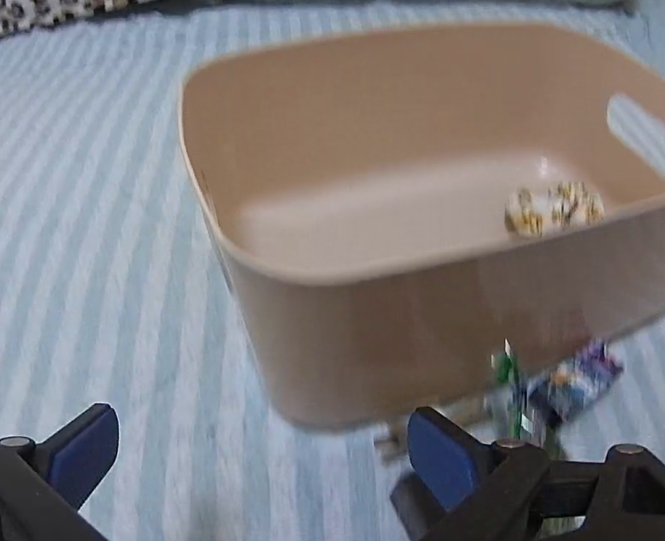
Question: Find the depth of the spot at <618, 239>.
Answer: From the lens, the spot at <618, 239> is about 200 mm away.

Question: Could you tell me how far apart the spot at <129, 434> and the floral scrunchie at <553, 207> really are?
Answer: In the real scene, the spot at <129, 434> and the floral scrunchie at <553, 207> are separated by 286 mm, point to point.

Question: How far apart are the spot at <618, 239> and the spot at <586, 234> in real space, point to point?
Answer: A straight line from the spot at <618, 239> to the spot at <586, 234> would be 24 mm long.

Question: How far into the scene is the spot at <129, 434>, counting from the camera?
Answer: The depth of the spot at <129, 434> is 246 mm.

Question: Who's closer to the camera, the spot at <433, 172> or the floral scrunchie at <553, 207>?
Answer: Of the two, the spot at <433, 172> and the floral scrunchie at <553, 207>, the one nearest the camera is the floral scrunchie at <553, 207>.

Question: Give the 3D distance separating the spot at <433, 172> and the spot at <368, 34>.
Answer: The actual distance between the spot at <433, 172> and the spot at <368, 34> is close to 117 mm.

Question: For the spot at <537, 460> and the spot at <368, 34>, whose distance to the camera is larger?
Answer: When the spot at <537, 460> and the spot at <368, 34> are compared by camera distance, the farther is the spot at <368, 34>.

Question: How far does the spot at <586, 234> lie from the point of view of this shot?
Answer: The range from the camera to the spot at <586, 234> is 189 mm.

